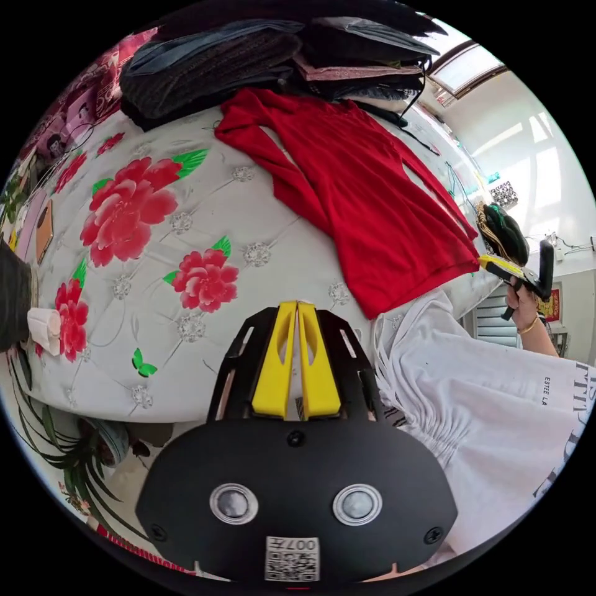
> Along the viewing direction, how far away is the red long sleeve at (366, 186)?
Depth: 27.2 cm.
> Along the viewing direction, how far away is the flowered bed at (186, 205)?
Depth: 19.2 cm.
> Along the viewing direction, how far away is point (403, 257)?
Depth: 28.3 cm.
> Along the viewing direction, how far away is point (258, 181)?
Depth: 22.5 cm.
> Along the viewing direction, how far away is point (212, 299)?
Depth: 19.4 cm.
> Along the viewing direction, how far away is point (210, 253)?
Depth: 20.0 cm.
